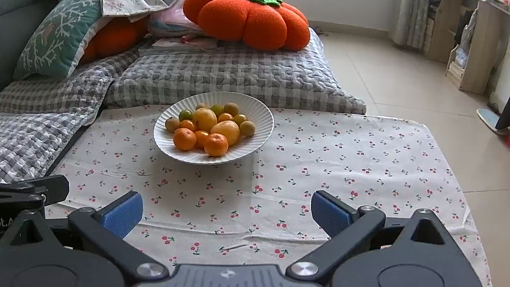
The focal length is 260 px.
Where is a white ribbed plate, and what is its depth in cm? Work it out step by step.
Pixel: (255, 110)
Endpoints: (153, 129), (273, 126)
Apparent span = √((273 - 153)² + (129 - 126)²) = 120 px
Physical span ≈ 21.2 cm
Distance from the camera = focal length × physical span / apparent span = 260 × 21.2 / 120 = 45.9 cm
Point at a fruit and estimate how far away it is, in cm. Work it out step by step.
Pixel: (215, 145)
Endpoints: (209, 155), (223, 134)
Apparent span = √((223 - 209)² + (155 - 134)²) = 25 px
Physical span ≈ 3.8 cm
Distance from the camera = focal length × physical span / apparent span = 260 × 3.8 / 25 = 39.5 cm
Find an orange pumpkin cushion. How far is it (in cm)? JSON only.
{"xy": [229, 13], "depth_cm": 58.7}
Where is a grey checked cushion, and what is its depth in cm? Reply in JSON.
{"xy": [299, 80], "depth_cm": 54.9}
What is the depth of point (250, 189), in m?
0.388
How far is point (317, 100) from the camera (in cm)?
53.7
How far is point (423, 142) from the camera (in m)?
0.440
